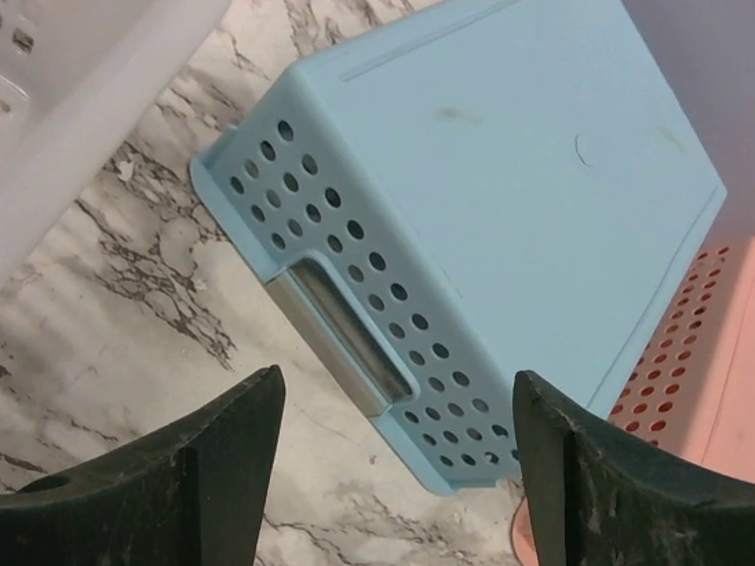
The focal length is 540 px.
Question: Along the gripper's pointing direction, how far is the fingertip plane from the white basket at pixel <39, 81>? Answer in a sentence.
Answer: I'd say 4.8 inches.

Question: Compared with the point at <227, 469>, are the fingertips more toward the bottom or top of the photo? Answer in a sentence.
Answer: The fingertips are closer to the top edge than the point at <227, 469>.

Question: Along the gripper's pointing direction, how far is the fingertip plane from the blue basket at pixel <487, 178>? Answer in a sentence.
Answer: I'd say 4.2 inches.

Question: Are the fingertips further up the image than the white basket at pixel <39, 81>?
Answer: No.

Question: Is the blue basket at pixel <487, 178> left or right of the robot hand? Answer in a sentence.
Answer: I'm going with right.

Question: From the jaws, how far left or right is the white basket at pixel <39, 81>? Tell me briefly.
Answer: 5.6 inches left, more or less.

